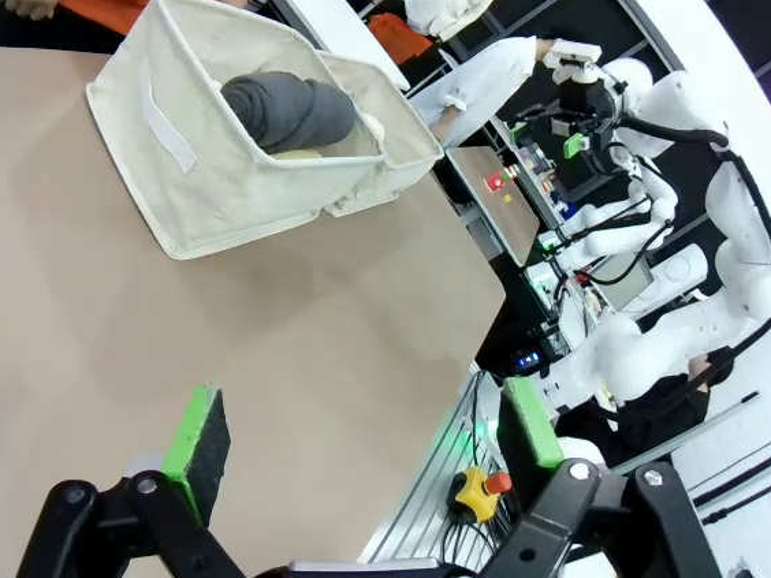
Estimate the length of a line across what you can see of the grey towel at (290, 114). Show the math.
True size ≈ 7.9 cm
Edge pixels: (285, 73), (296, 149)
Size in the image = √((296 − 285)² + (149 − 73)²) = 77 px
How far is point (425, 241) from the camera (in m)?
0.935
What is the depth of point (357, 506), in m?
0.436
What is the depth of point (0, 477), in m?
0.220
